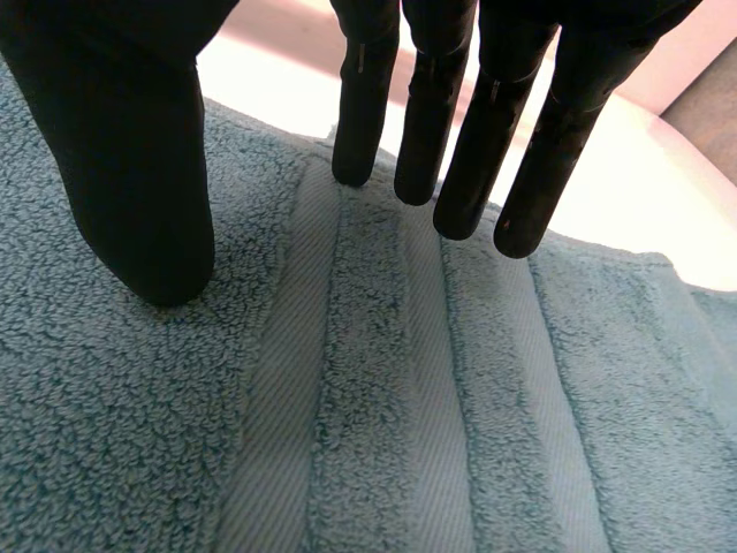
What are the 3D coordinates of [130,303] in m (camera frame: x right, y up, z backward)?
(-0.050, -0.007, -0.096)

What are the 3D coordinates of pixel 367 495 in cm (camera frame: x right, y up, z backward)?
(0.1, -4.3, -8.7)

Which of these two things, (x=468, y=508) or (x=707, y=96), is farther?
(x=707, y=96)

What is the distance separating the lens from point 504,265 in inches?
6.38

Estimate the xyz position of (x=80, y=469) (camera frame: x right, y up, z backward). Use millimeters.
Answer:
(-46, -32, -73)

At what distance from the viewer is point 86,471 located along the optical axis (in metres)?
0.073

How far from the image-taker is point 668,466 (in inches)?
4.99

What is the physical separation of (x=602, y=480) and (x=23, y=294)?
0.141 metres

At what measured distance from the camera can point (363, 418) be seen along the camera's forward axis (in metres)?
0.098

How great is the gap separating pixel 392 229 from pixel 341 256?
0.025 metres

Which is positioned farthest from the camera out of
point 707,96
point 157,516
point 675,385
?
point 707,96

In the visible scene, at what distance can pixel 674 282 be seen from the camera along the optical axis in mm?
194

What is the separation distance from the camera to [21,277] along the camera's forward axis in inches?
3.64

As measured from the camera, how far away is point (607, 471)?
0.388 ft

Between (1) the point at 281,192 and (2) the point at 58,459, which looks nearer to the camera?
(2) the point at 58,459

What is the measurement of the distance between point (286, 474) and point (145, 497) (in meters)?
0.024

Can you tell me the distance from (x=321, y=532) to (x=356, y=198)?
100 millimetres

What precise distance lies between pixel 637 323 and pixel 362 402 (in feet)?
0.415

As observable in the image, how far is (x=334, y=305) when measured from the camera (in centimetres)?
11.6

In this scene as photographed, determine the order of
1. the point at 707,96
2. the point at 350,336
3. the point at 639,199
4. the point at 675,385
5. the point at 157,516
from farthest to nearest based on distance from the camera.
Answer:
1. the point at 707,96
2. the point at 639,199
3. the point at 675,385
4. the point at 350,336
5. the point at 157,516

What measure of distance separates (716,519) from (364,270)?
0.381 feet

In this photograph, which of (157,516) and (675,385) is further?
(675,385)

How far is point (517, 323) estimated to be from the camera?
14.4 centimetres
